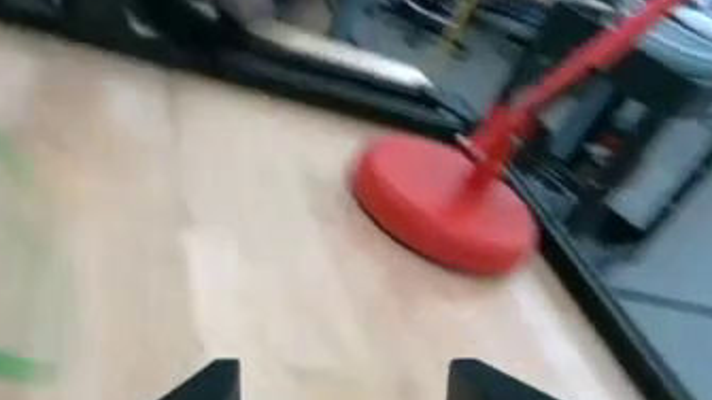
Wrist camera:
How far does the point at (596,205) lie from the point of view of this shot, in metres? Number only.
1.88
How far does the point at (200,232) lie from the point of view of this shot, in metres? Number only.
0.39
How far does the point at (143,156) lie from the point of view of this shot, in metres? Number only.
0.43
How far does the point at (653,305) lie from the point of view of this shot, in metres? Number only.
2.62
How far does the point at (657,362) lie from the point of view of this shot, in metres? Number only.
0.46
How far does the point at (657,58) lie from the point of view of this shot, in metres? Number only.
1.74
